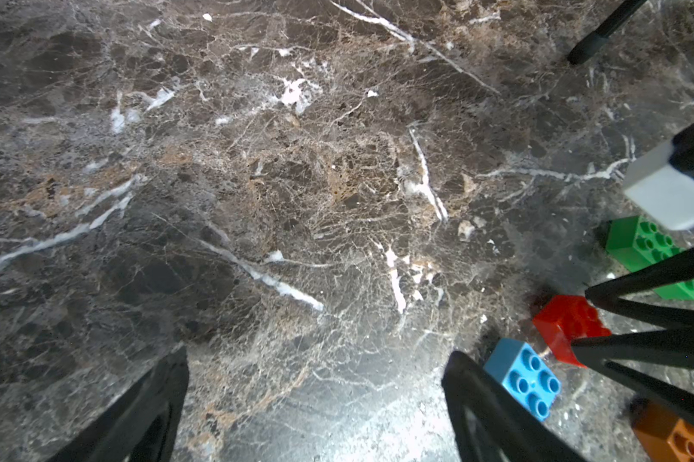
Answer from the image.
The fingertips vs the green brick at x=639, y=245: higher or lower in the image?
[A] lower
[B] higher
[A] lower
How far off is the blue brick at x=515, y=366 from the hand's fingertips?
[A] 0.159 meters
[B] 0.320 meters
[A] 0.159 meters
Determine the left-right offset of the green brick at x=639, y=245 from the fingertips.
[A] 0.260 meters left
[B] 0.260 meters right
[B] 0.260 meters right
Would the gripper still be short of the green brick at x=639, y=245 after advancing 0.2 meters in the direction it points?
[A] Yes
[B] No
[B] No
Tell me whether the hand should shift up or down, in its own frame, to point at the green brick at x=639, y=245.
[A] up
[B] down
[B] down
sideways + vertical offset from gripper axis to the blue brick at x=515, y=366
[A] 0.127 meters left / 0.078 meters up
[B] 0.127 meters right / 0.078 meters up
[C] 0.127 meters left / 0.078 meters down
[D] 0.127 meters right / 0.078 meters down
[D] 0.127 meters right / 0.078 meters down
